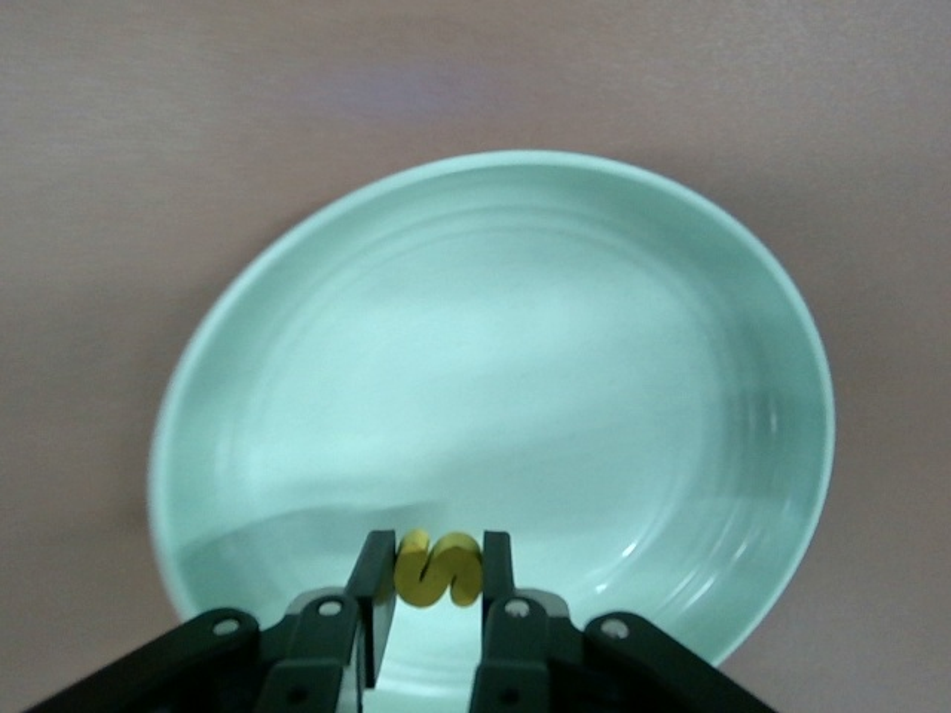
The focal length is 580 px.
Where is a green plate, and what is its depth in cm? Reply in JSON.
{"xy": [537, 345], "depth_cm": 17.6}
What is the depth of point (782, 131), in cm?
17.2
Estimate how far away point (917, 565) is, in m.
0.233
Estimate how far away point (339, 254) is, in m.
0.149
